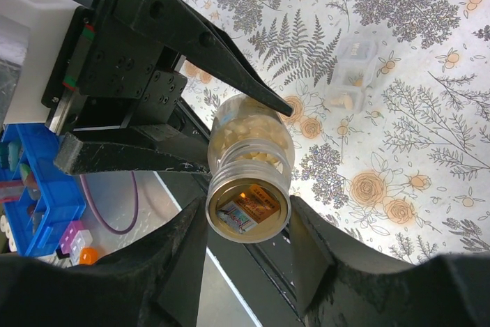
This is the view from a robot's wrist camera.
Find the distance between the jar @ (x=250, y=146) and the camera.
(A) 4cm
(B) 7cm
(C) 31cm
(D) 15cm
D

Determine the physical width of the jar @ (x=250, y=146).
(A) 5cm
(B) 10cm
A

